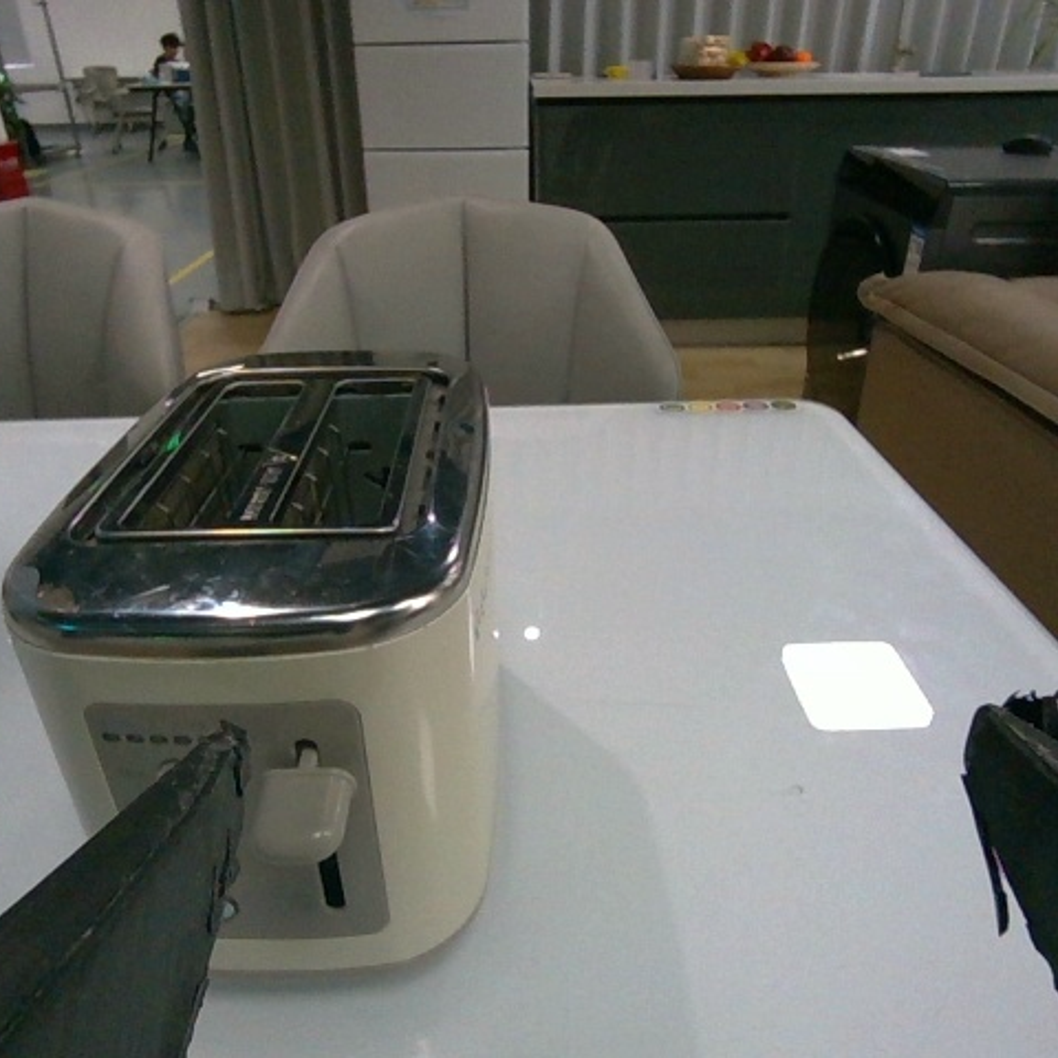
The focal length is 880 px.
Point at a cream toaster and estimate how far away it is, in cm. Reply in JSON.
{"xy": [263, 662], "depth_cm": 25.5}
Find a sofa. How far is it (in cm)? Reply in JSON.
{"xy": [1048, 373], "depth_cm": 125.4}
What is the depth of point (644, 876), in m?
0.40
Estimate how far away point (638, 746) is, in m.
0.47
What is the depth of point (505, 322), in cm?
104.5
